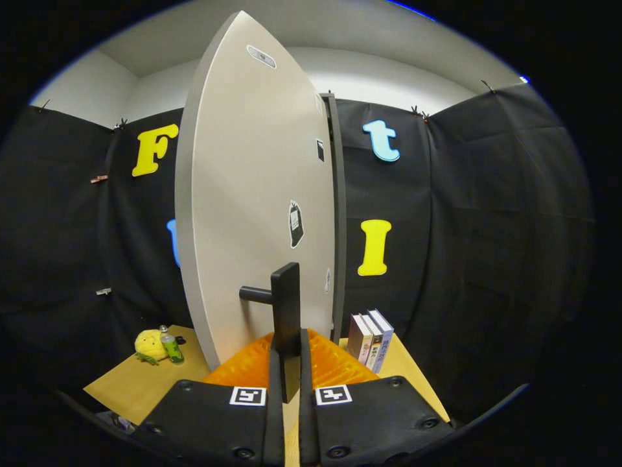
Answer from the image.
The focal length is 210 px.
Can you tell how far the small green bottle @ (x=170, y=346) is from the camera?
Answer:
About 54.8 centimetres.
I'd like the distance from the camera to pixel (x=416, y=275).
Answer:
About 101.1 centimetres.
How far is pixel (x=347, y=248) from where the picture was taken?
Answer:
About 98.3 centimetres.
